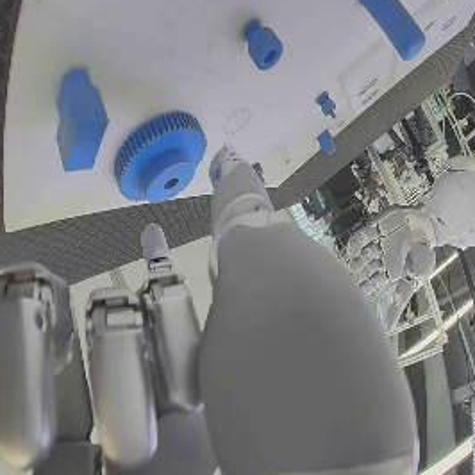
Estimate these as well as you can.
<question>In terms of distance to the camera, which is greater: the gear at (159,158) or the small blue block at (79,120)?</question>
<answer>gear</answer>
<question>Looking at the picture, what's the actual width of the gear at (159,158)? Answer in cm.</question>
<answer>5.6</answer>
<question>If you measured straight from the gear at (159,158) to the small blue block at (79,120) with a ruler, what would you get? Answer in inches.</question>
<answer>2.5</answer>
